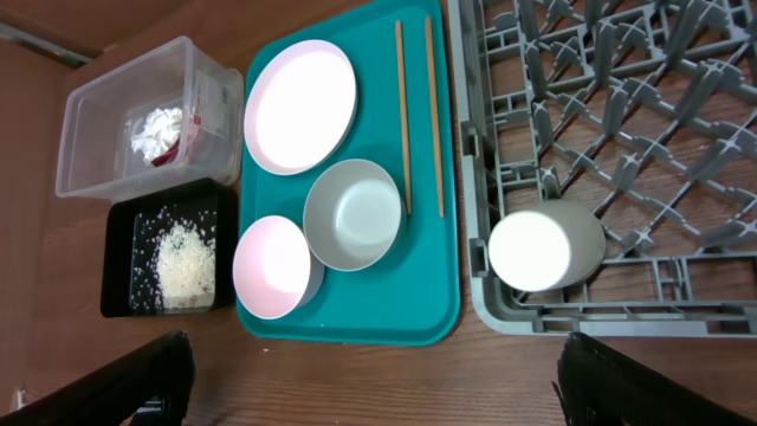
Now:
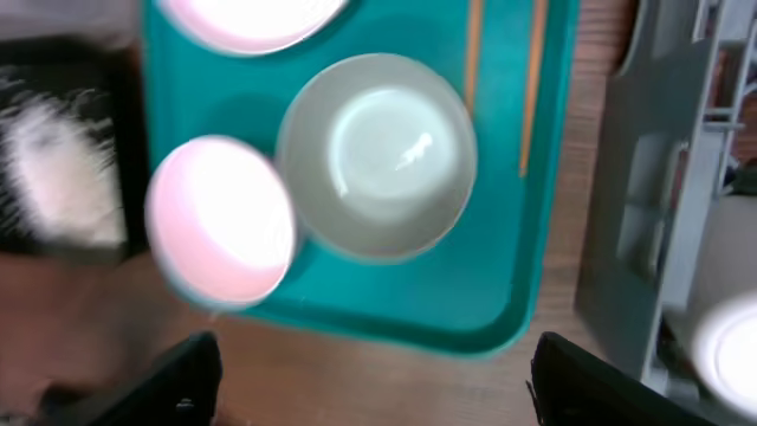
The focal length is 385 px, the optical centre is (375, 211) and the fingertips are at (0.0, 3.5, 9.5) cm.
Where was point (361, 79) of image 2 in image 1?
[346, 176]
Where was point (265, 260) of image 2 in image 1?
[293, 289]
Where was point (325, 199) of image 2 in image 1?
[332, 247]
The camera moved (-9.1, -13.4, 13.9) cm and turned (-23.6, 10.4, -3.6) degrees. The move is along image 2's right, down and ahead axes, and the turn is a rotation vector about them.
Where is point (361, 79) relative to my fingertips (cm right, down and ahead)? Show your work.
Same point in image 1: (346, 176)
Lens distortion: small
Without the rotation = (346, 176) rotated by (23.6, -10.4, 3.6) degrees = (272, -10)
Parallax in x = 272 - 361 = -89 px
Pixels from centre = 272 - 375 = -103 px
Depth = (focal length * move right - pixels from centre * move ahead) / parallax = (385 * (-9.1) - (-103) * 13.9) / (-89) = (-3503.5 - (-1431.7)) / (-89) = -2071.8 / (-89) = 23.3 cm
Right of the camera = (x - centre x) * depth / focal length = (361 - 375) * 23.3 / 385 = -0.8 cm
Down from the camera = (y - centre y) * depth / focal length = (79 - 211) * 23.3 / 385 = -8.0 cm
Offset = (right, down, depth) - fingertips = (-0.8, -8.0, 23.3) - (0.0, 3.5, 9.5) = (-0.8, -11.5, 13.8) cm
Between the fingers? no
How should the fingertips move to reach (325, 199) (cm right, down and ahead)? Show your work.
Same point in image 1: (332, 247)
Lens distortion: small
Without the rotation = (332, 247) rotated by (23.6, -10.4, 3.6) degrees = (257, 76)
Parallax in y = 76 - 199 = -123 px
Pixels from centre = 76 - 211 = -135 px
Depth = (focal length * move down - pixels from centre * move ahead) / parallax = (385 * (-13.4) - (-135) * 13.9) / (-123) = (-5159 - (-1876.5)) / (-123) = -3282.5 / (-123) = 26.7 cm
Right of the camera = (x - centre x) * depth / focal length = (325 - 375) * 26.7 / 385 = -3.5 cm
Down from the camera = (y - centre y) * depth / focal length = (199 - 211) * 26.7 / 385 = -0.8 cm
Offset = (right, down, depth) - fingertips = (-3.5, -0.8, 26.7) - (0.0, 3.5, 9.5) = (-3.5, -4.3, 17.2) cm
Between the fingers? no
